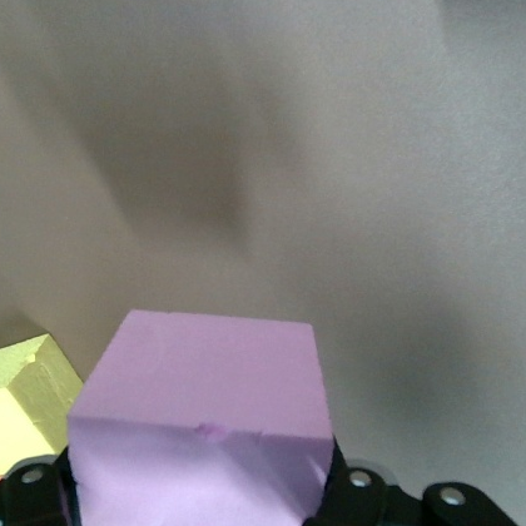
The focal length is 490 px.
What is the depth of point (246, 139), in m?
0.25
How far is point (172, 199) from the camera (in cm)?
27.2
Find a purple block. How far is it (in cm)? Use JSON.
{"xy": [199, 426], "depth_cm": 10.9}
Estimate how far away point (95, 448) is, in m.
0.11
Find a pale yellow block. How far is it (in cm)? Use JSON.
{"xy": [4, 412], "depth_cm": 29.3}
